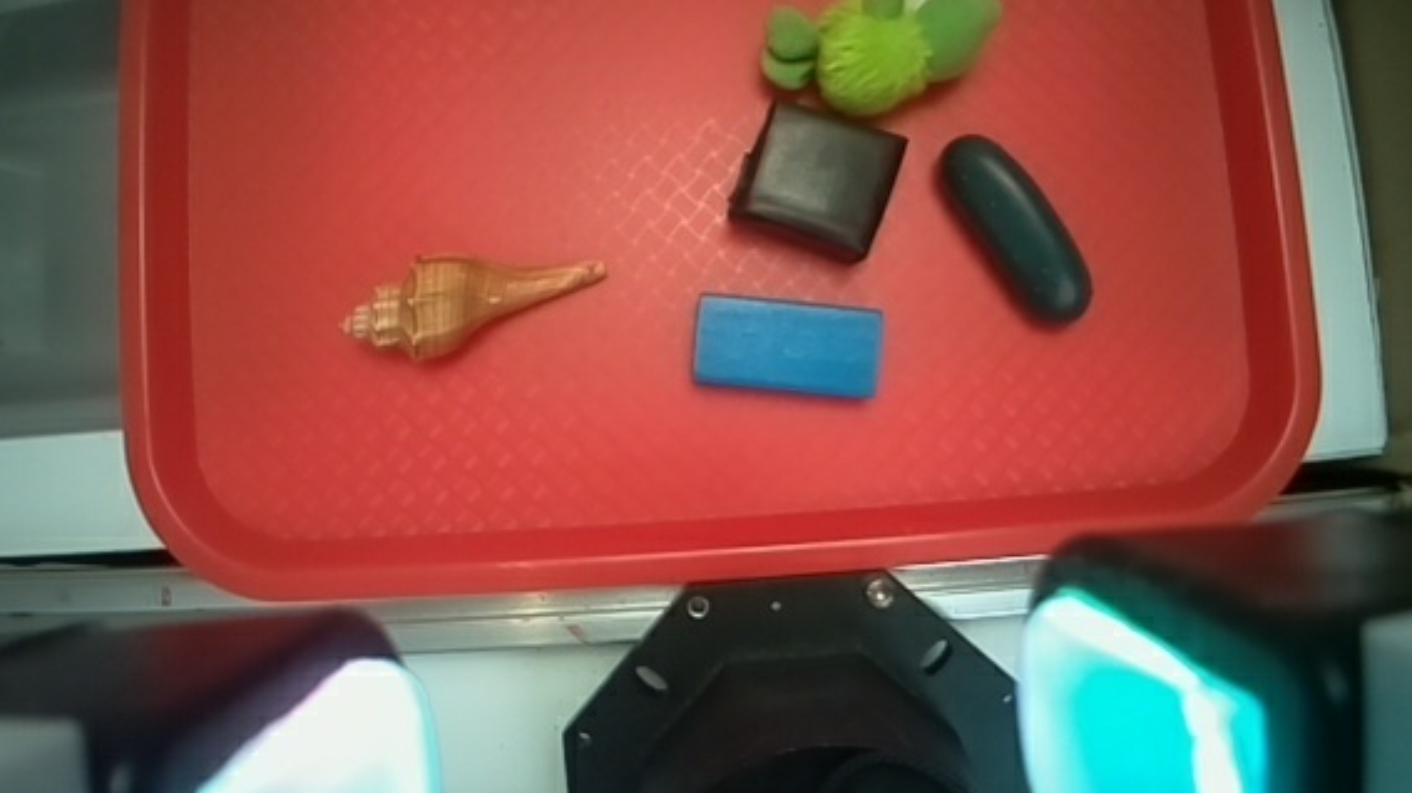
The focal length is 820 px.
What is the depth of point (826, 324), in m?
0.27
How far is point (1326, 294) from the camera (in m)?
0.28
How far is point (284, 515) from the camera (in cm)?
27.6
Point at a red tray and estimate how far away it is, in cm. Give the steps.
Location: (155, 210)
Edge pixels: (120, 181), (1296, 181)
Size in the image = 1296 - 120 = 1176 px
Actual size ≈ 40.4 cm
Depth = focal length × actual size / size in the image = 820 × 40.4 / 1176 = 28.2 cm
